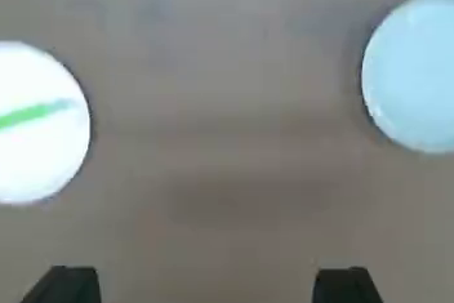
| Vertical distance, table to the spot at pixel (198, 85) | 0mm |
